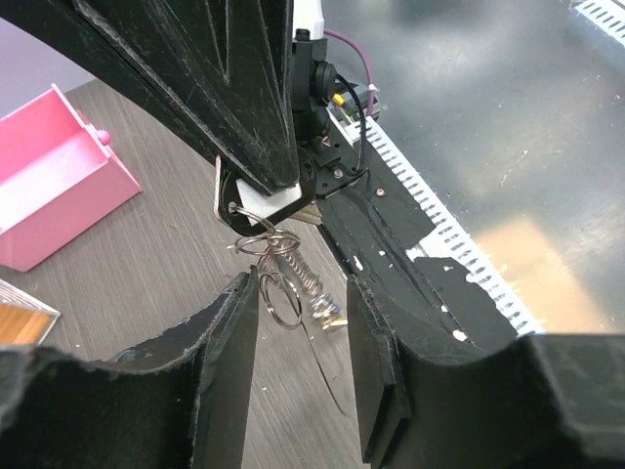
the pink box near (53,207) sideways distance from gripper: left 274 mm
fingers to the pink box forward along the gripper's pointing direction: 205 mm
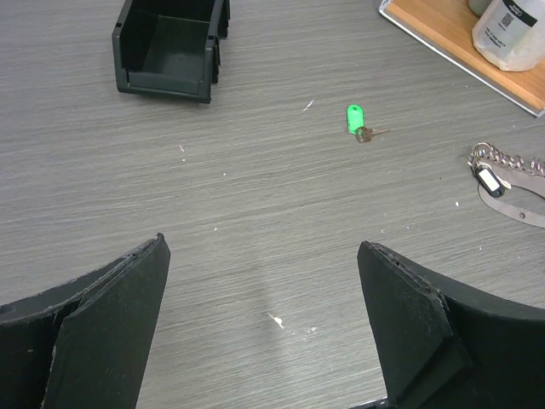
the green-tagged key sideways distance from gripper: right 121 mm
fingers to the green-tagged key forward along the gripper's pointing direction: 320 mm
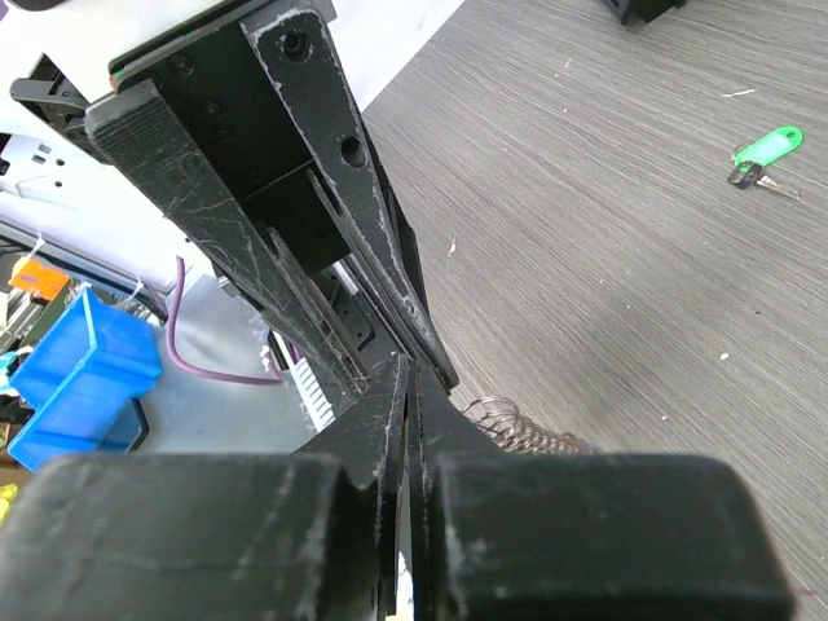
the green-tagged key sideways distance from gripper: right 285 mm
fingers to the green-tagged key forward along the gripper's pointing direction: 275 mm
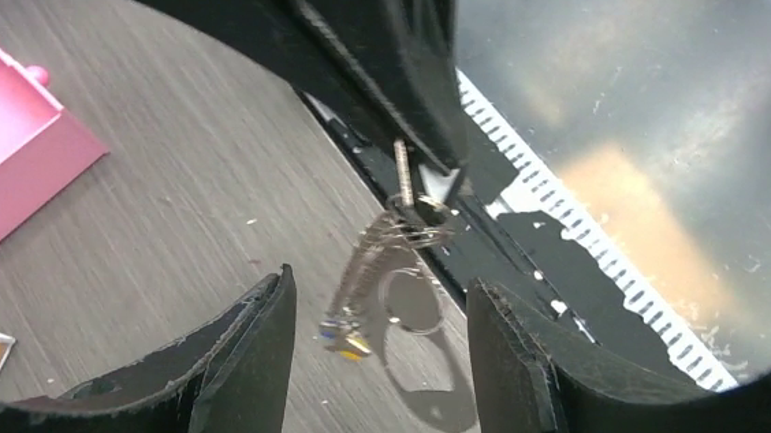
the pink box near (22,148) sideways distance from gripper: left 269 mm
fingers to the pink box forward along the gripper's pointing direction: 213 mm
